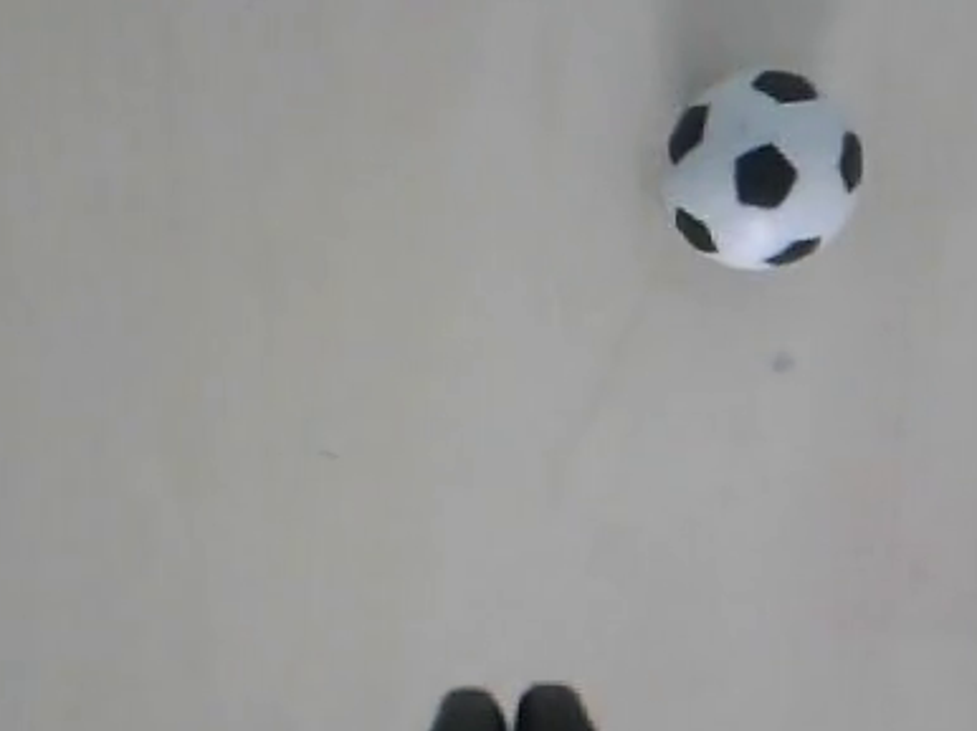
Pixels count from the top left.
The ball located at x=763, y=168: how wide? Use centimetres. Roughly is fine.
~3 cm
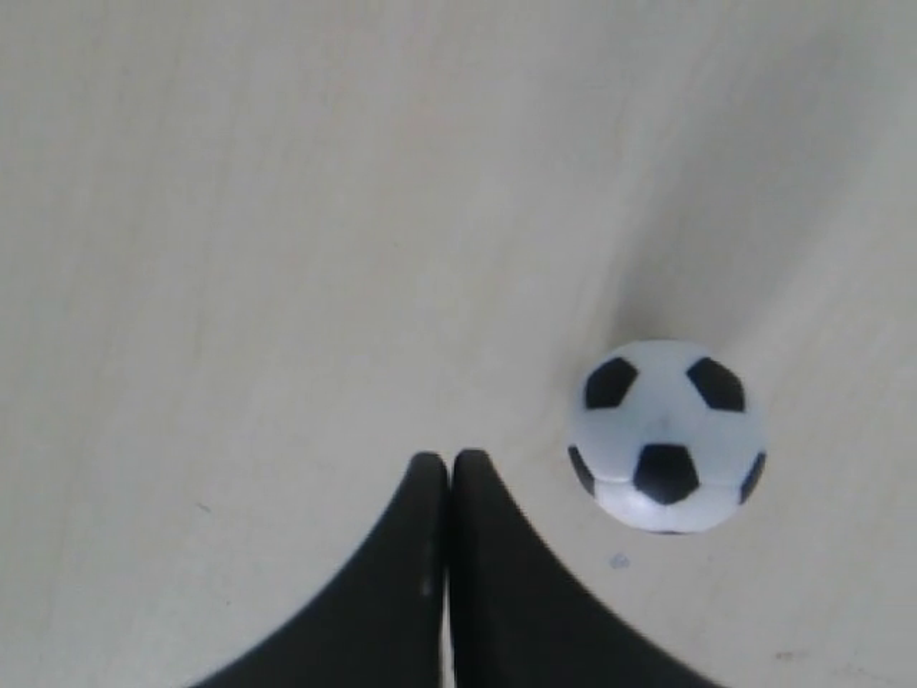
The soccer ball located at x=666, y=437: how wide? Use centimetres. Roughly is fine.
~3 cm
